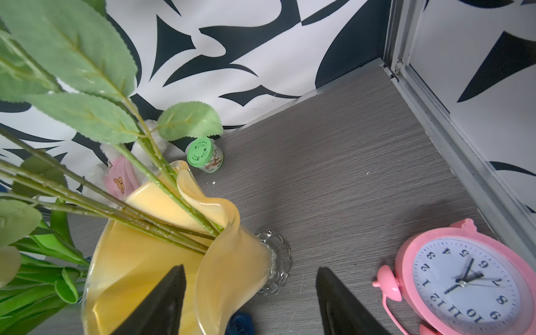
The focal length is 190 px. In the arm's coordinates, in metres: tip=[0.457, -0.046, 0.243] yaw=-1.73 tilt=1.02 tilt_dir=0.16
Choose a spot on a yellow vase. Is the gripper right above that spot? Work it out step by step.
Yellow vase: pixel (133, 260)
Going straight down, the gripper lands at: (327, 274)
Gap right in the image ≈ -0.140 m
Gap up in the image ≈ 0.009 m
Image right, in the arm's axes = (cos(yaw), sin(yaw)) = (cos(-1.73), sin(-1.73)) = (-0.159, -0.987)
Image up, in the arm's axes = (-sin(yaw), cos(yaw)) = (0.987, -0.159)
Move = gap right × image right + gap up × image up = -0.140 × (-0.159, -0.987) + 0.009 × (0.987, -0.159) = (0.031, 0.137) m
New position = tip + move = (0.457, -0.046) + (0.031, 0.137) = (0.488, 0.091) m
Distance to move = √(0.031² + 0.137²) = 0.140 m
Lined up (within 0.02 m)? 0.140 ≥ 0.02, so no
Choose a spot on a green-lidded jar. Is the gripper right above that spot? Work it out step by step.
Green-lidded jar: pixel (205, 155)
Going straight down, the gripper lands at: (327, 274)
Gap right in the image ≈ -0.214 m
Gap up in the image ≈ 0.212 m
Image right, in the arm's axes = (cos(yaw), sin(yaw)) = (cos(-1.73), sin(-1.73)) = (-0.159, -0.987)
Image up, in the arm's axes = (-sin(yaw), cos(yaw)) = (0.987, -0.159)
Move = gap right × image right + gap up × image up = -0.214 × (-0.159, -0.987) + 0.212 × (0.987, -0.159) = (0.243, 0.178) m
New position = tip + move = (0.457, -0.046) + (0.243, 0.178) = (0.700, 0.132) m
Distance to move = √(0.243² + 0.178²) = 0.301 m
Lined up (within 0.02 m)? 0.301 ≥ 0.02, so no
